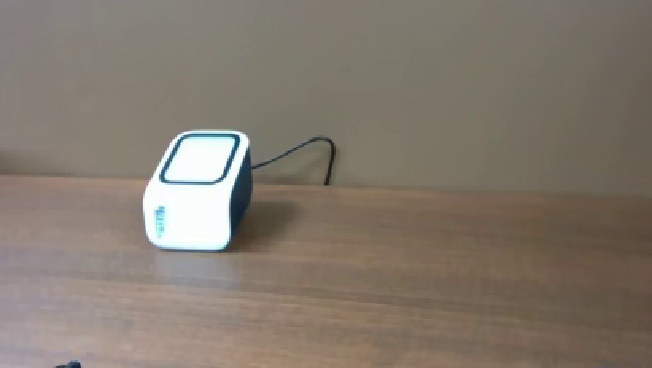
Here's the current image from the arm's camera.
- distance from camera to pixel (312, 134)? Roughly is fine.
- 63 cm
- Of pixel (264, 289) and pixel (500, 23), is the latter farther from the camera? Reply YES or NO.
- YES
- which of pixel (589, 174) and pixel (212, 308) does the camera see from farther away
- pixel (589, 174)
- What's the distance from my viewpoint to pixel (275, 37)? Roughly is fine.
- 59 cm
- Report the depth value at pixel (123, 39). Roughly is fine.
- 63 cm
